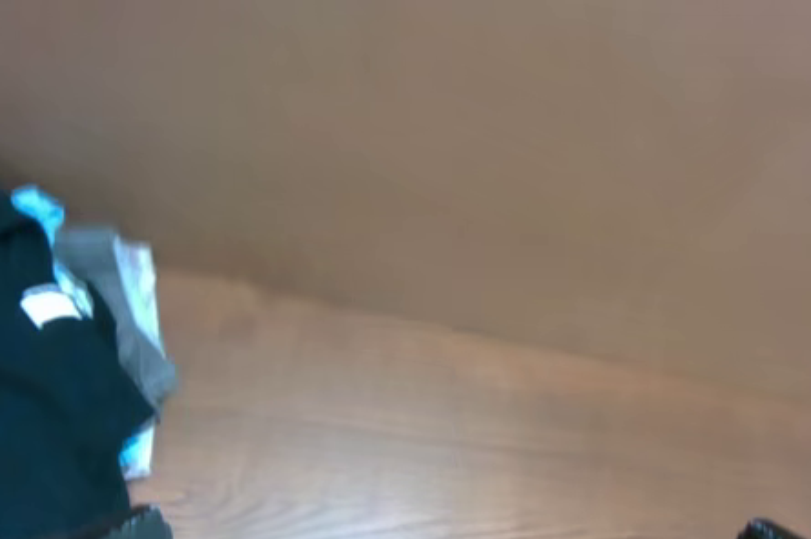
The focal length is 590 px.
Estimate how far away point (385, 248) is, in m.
0.649
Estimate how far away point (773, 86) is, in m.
0.483
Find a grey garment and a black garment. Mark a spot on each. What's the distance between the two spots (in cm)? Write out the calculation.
Grey garment: at (84, 244), depth ≈ 52.8 cm
Black garment: at (8, 406), depth ≈ 41.4 cm
Difference in the image plane ≈ 13.2 cm
Depth difference = 52.8 - 41.4 = 11.4 cm
Straight-line distance = √(difference in the image plane² + depth difference²) = √(13.2² + 11.4²) = 17.4 cm
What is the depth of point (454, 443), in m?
0.696
